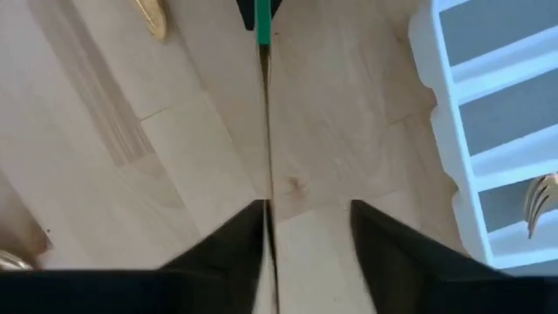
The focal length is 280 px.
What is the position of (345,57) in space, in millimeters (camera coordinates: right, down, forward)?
(39, -60, 166)

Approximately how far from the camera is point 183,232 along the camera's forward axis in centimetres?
19.0

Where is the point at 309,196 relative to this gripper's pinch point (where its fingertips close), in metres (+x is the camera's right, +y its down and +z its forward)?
(0.009, 0.006, 0.077)

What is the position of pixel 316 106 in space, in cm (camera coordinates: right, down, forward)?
(2.3, -3.2, 17.3)

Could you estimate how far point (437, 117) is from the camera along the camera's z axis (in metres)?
0.16

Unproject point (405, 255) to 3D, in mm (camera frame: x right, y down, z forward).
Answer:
(29, 22, 65)

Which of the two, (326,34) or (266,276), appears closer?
(326,34)

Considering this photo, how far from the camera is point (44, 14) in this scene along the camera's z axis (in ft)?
0.51

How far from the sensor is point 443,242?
198 millimetres

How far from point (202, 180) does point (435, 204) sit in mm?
157

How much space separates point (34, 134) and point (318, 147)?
0.572 feet

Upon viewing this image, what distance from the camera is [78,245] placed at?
0.19 metres

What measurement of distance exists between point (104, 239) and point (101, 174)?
1.79 inches

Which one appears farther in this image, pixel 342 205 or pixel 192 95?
pixel 342 205

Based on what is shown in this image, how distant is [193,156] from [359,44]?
12.1cm

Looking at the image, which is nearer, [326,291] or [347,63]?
[347,63]

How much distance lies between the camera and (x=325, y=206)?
0.19 m

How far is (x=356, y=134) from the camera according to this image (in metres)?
0.18

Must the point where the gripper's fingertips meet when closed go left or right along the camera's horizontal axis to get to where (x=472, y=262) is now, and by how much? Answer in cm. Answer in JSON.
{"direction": "right", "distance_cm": 3.3}

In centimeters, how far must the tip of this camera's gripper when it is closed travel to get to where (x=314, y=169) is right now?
7.5

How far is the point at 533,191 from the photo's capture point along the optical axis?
18.6 cm

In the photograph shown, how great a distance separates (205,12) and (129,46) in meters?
0.05

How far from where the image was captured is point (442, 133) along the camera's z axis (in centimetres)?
16.0

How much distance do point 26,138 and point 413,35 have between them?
236mm

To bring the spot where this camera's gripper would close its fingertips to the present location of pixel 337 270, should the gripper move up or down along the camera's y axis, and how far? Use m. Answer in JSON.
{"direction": "down", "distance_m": 0.061}
